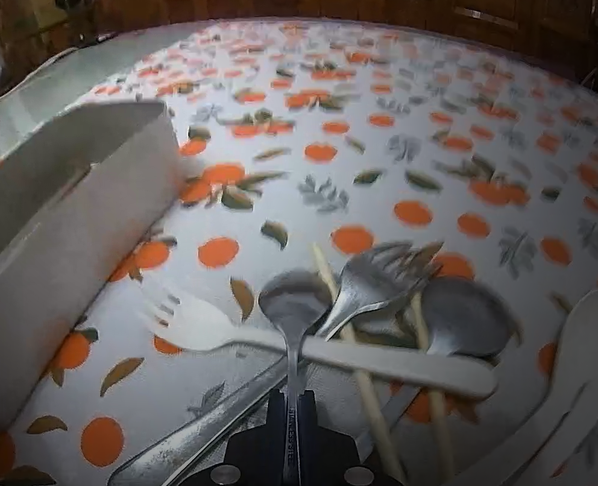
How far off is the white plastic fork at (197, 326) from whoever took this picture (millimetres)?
154
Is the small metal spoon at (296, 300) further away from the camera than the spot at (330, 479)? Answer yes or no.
yes
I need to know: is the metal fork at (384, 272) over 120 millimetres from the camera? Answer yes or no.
yes
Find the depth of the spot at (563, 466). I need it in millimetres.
97
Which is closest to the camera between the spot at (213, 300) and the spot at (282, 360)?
spot at (282, 360)
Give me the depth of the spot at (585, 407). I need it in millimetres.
104
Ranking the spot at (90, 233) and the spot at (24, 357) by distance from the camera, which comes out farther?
spot at (90, 233)
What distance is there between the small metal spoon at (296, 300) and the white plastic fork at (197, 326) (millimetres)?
45
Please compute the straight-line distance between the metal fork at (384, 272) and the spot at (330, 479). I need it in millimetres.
96
